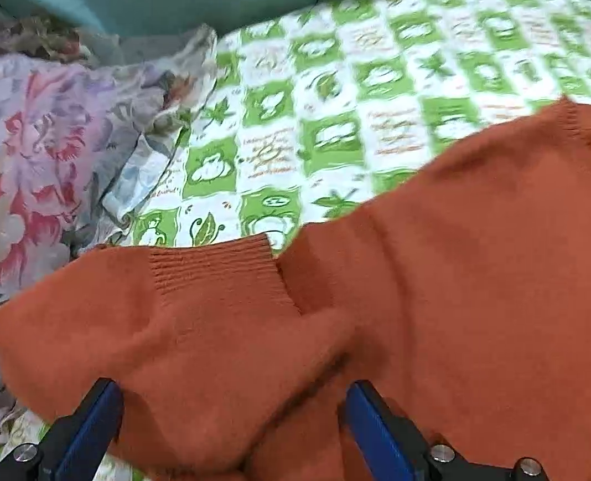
Query: Quick one: depth of the surface at (443, 236)? (Unit: m) No need to be exact. Tell me briefly.
Result: Somewhere near 0.15 m.
Query: What's the camera's distance to the surface at (285, 110)? (Unit: m) No need to be exact. Tell me briefly.
Result: I'd say 0.22 m.
Query: Compute the depth of the surface at (328, 272) in camera coordinates. (Unit: m) No need to be exact. Tell me briefly.
Result: Its depth is about 0.15 m.
Query: Looking at this photo, what's the depth of the surface at (438, 304)? (Unit: m) No need to be exact. Tell me briefly.
Result: Close to 0.13 m.
Query: the depth at the surface at (419, 385)? (Unit: m) No need to be exact. Tell me briefly.
Result: Its depth is about 0.12 m.
